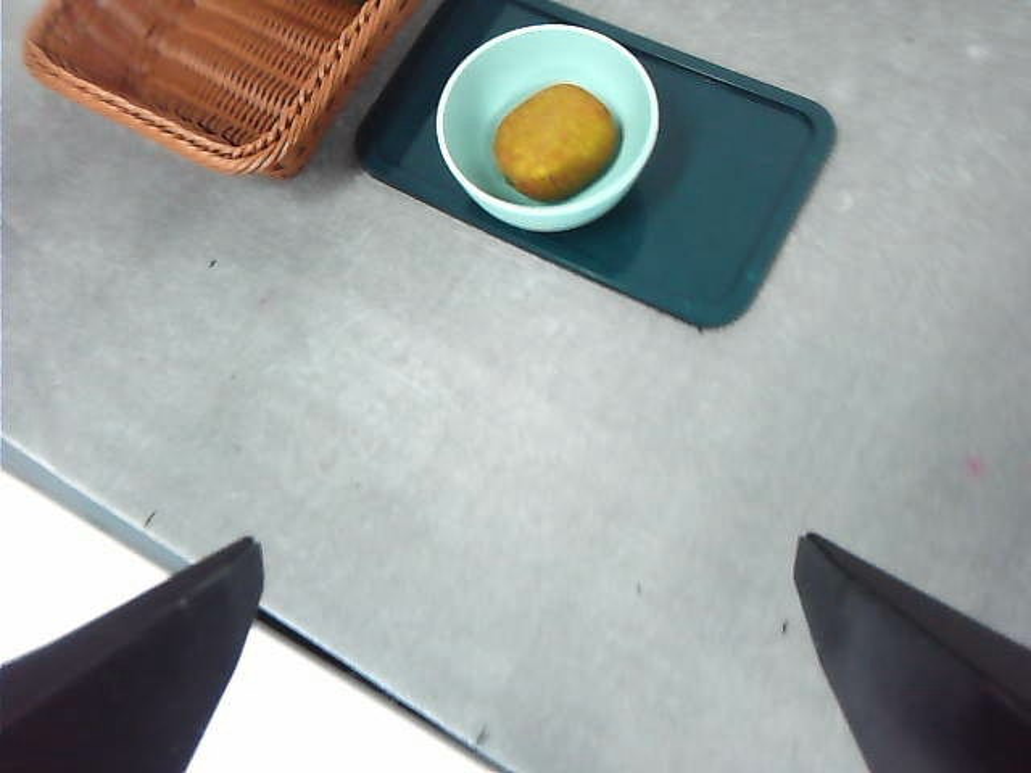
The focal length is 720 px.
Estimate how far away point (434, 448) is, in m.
0.41
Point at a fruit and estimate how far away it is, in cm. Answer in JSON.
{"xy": [558, 140], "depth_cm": 40.4}
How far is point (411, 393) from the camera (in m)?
0.42
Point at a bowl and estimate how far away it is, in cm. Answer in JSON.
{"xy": [472, 144], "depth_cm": 42.3}
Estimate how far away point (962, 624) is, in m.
0.09
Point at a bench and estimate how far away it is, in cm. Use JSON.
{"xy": [482, 469], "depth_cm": 40.4}
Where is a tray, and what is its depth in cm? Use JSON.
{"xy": [727, 210], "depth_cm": 43.2}
